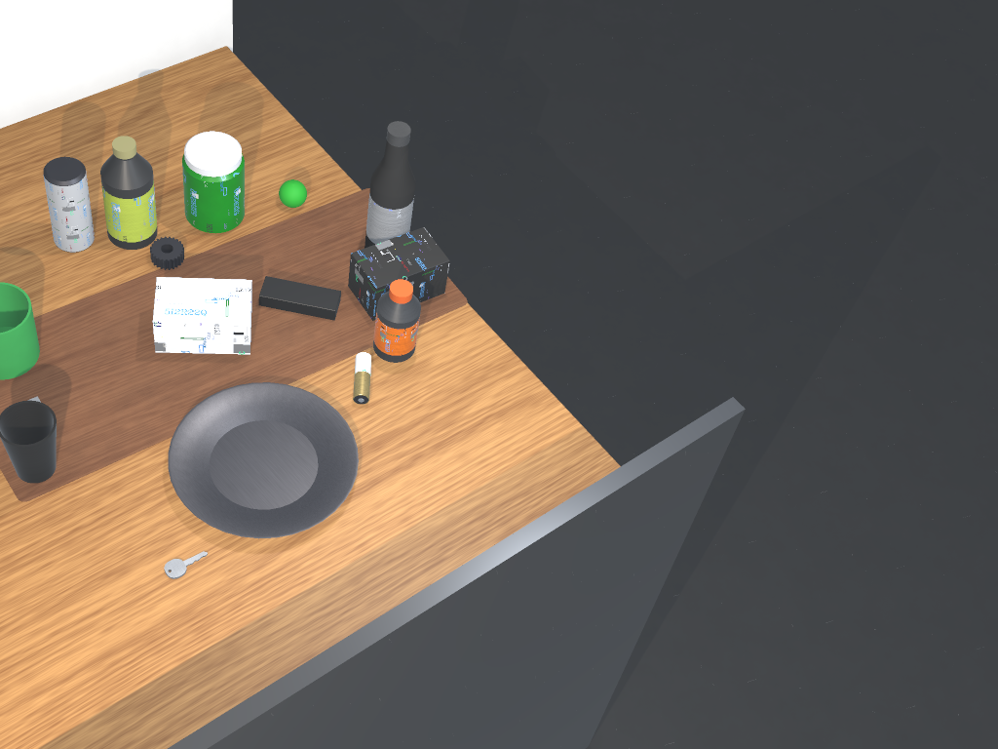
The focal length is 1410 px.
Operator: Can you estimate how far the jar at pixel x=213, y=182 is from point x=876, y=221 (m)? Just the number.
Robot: 1.78
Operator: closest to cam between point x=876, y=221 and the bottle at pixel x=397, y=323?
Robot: bottle at pixel x=397, y=323
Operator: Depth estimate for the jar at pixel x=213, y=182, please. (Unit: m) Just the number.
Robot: 1.88
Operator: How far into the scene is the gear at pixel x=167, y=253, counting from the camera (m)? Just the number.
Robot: 1.92
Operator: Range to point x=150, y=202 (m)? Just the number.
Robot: 1.88
